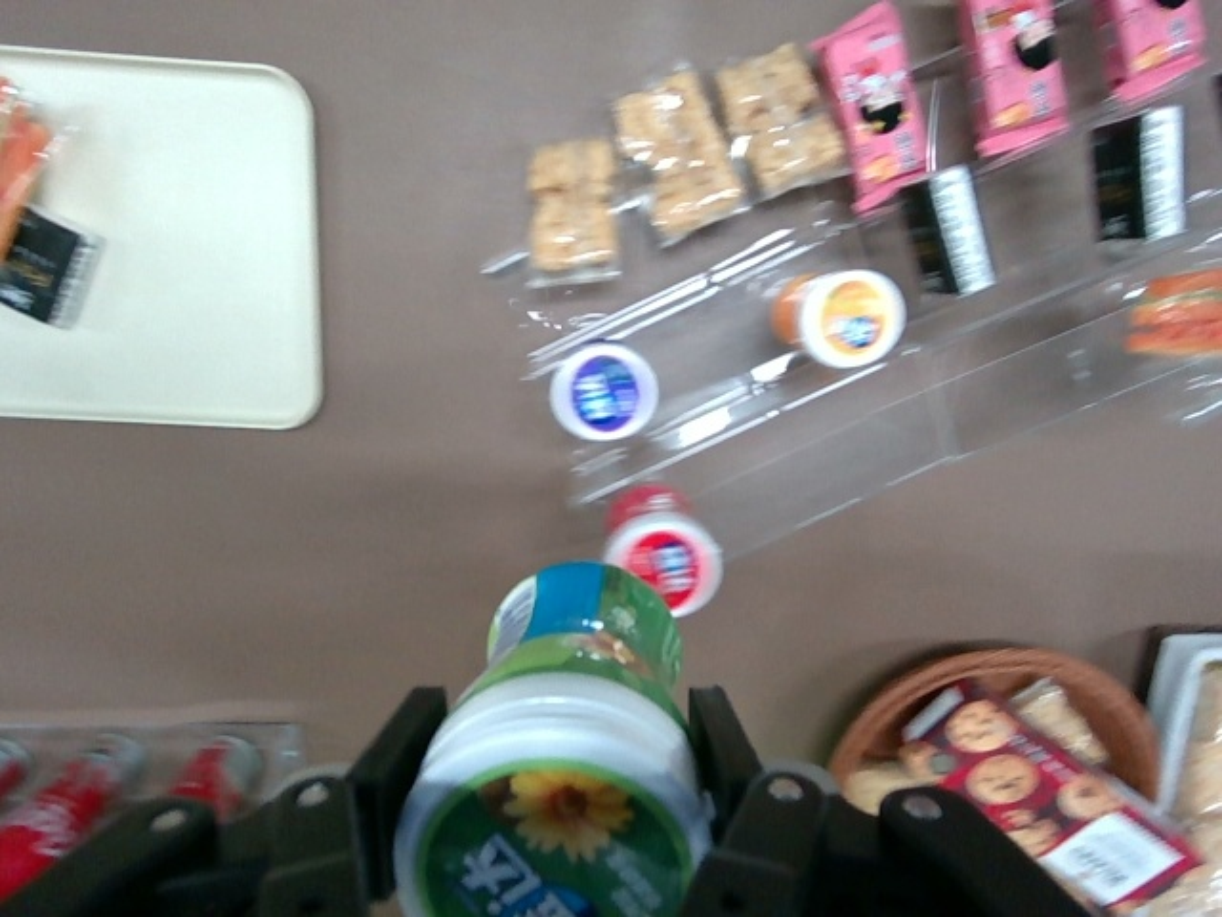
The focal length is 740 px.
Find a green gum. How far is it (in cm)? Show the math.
Pixel: (556, 767)
Edge pixels: (434, 739), (688, 739)
Size in the image = 688 - 434 = 254 px
Actual size ≈ 4.4 cm
Depth = focal length * actual size / size in the image = 740 * 4.4 / 254 = 12.8 cm
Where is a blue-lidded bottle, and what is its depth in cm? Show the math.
Pixel: (606, 392)
Edge pixels: (550, 392), (657, 392)
Size in the image = 657 - 550 = 107 px
Actual size ≈ 6.1 cm
Depth = focal length * actual size / size in the image = 740 * 6.1 / 107 = 42.2 cm
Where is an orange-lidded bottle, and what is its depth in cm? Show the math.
Pixel: (844, 318)
Edge pixels: (791, 319), (905, 319)
Size in the image = 905 - 791 = 114 px
Actual size ≈ 6.4 cm
Depth = focal length * actual size / size in the image = 740 * 6.4 / 114 = 41.5 cm
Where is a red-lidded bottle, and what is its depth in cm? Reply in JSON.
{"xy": [663, 554], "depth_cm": 38.0}
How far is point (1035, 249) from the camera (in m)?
0.576
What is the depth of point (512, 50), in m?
0.534
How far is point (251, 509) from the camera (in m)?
0.603
